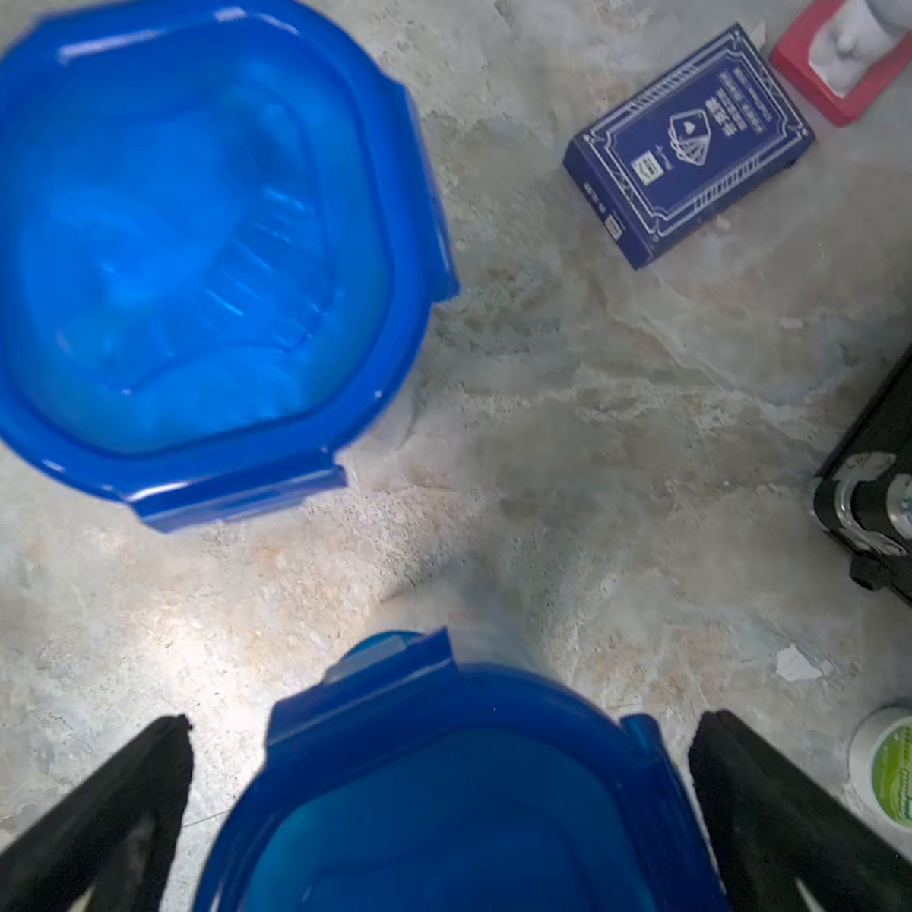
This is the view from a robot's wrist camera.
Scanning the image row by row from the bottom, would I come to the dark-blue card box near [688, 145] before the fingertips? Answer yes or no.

no

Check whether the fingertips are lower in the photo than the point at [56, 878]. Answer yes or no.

no

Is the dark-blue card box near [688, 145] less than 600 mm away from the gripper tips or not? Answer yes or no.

yes

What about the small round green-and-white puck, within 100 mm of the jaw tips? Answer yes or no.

no

